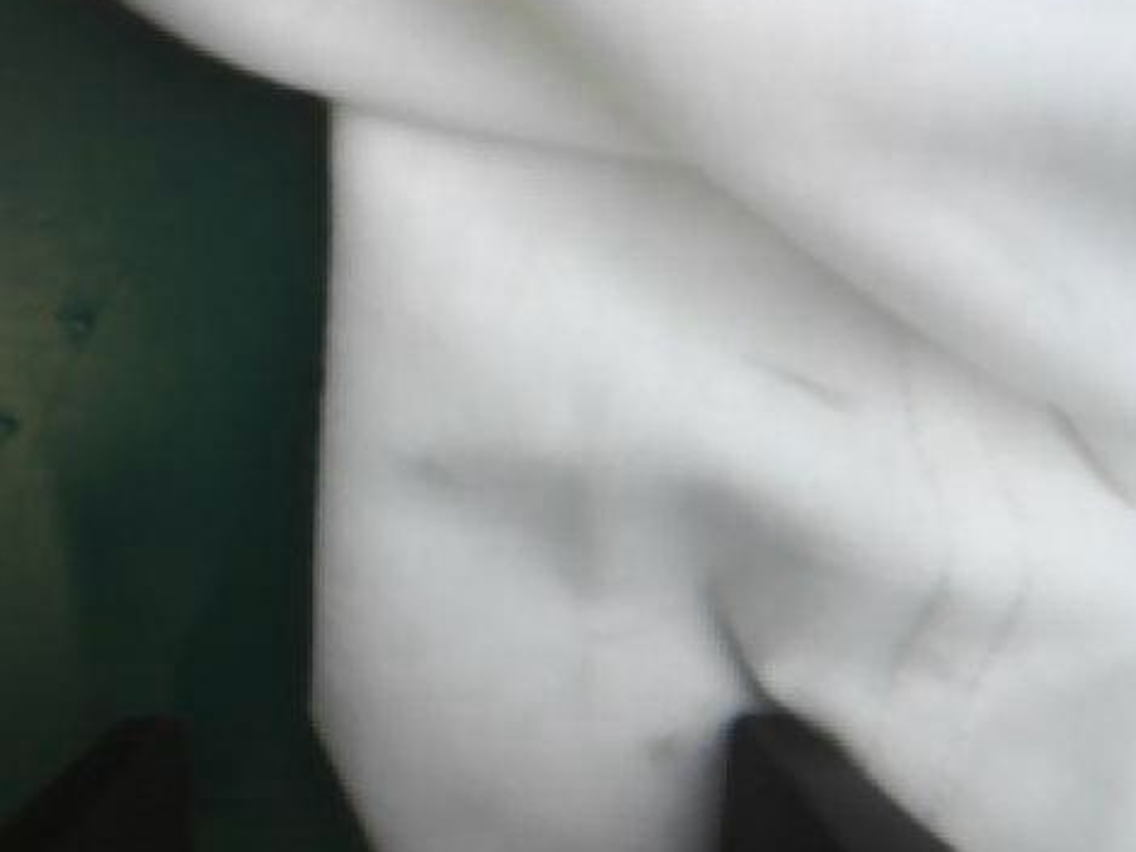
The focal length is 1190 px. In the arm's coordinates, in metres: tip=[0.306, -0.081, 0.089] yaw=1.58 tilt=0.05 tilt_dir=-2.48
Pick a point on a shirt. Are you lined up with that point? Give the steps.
Shirt: pixel (660, 451)
Spot straight below the gripper: (471, 801)
Offset right in the image ~ 0.017 m
Offset up in the image ~ 0.037 m
Image right, in the arm's axes = (cos(yaw), sin(yaw)) = (cos(1.58), sin(1.58)) = (-0.009, 1.000)
Image up, in the arm's axes = (-sin(yaw), cos(yaw)) = (-1.000, -0.009)
Move = offset right * image right + offset up * image up = 0.017 * (-0.009, 1.000) + 0.037 * (-1.000, -0.009) = (-0.037, 0.017) m
New position = tip + move = (0.306, -0.081) + (-0.037, 0.017) = (0.269, -0.064) m
Distance to move = sqrt((-0.037)**2 + 0.017**2) = 0.041 m
Lined up (within 0.02 m)? 0.041 >= 0.02, so no
